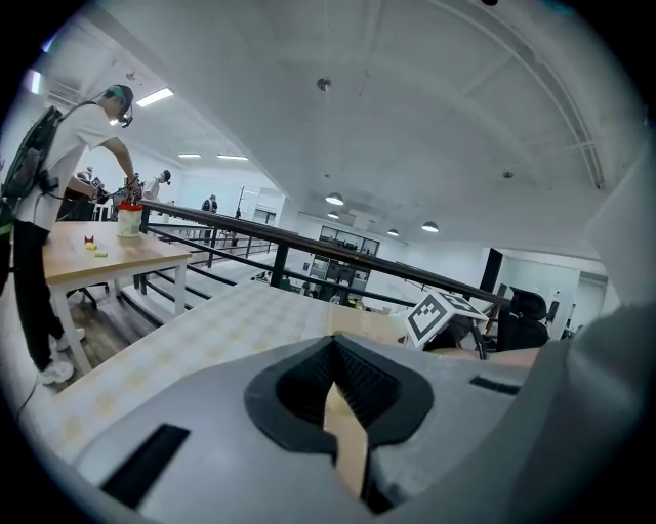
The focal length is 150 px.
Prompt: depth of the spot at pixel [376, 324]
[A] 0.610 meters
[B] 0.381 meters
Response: A

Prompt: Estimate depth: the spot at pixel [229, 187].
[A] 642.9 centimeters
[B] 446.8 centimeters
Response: B

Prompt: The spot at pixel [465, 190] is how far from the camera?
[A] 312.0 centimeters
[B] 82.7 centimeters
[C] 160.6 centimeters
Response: A

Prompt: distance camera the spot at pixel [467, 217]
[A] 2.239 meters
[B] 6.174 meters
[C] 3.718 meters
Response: C

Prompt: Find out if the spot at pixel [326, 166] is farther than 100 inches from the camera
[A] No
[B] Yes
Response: B

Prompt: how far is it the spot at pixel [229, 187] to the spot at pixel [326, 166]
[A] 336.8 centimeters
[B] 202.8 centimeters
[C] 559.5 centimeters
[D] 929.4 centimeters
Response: A

